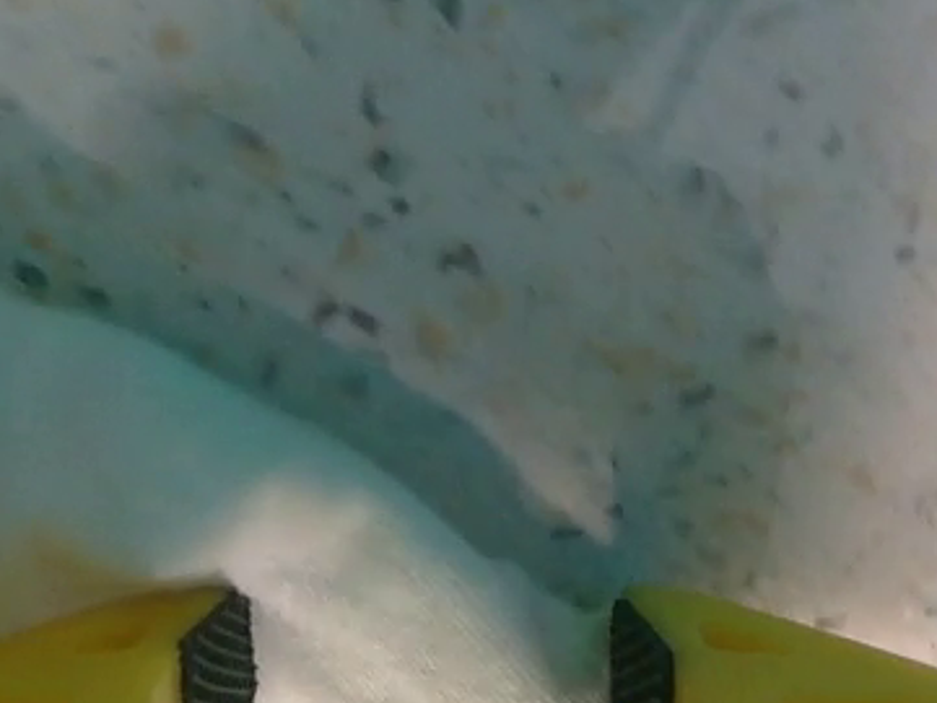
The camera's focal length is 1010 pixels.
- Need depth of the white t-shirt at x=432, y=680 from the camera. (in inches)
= 3.7
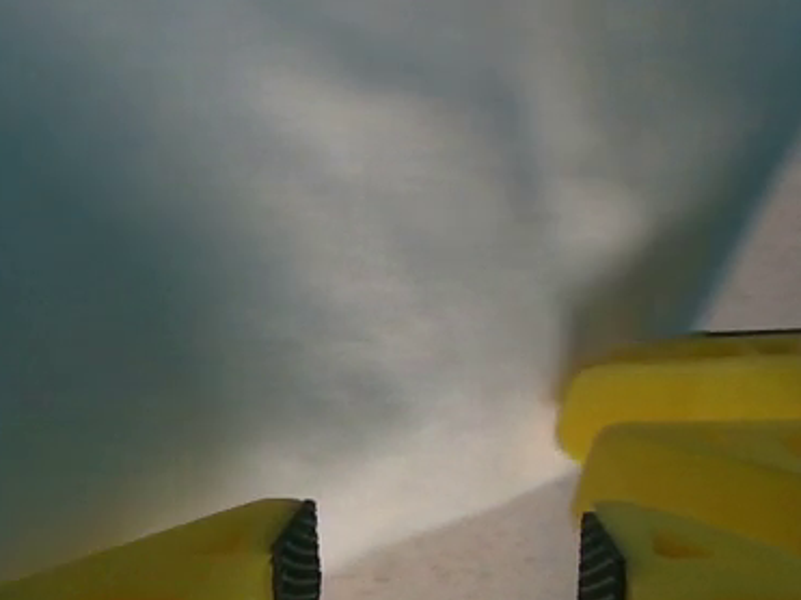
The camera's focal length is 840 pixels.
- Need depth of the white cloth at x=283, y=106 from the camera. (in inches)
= 5.0
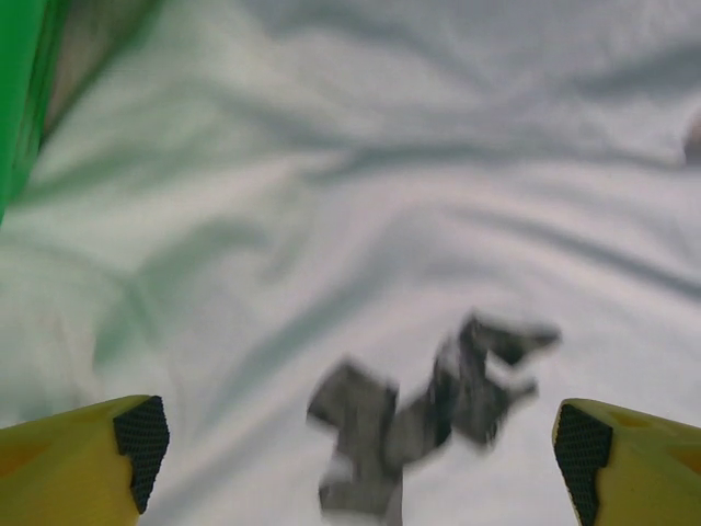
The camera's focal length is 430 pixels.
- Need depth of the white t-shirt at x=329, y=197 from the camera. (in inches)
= 7.6
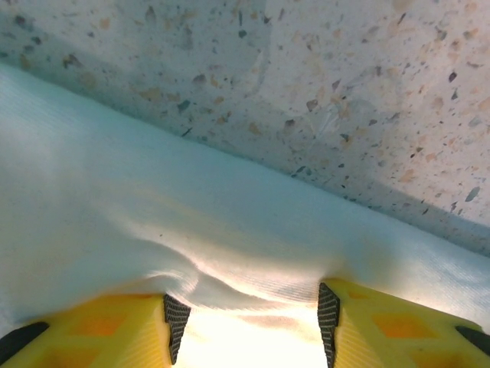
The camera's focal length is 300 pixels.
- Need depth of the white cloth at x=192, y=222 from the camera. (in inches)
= 3.1
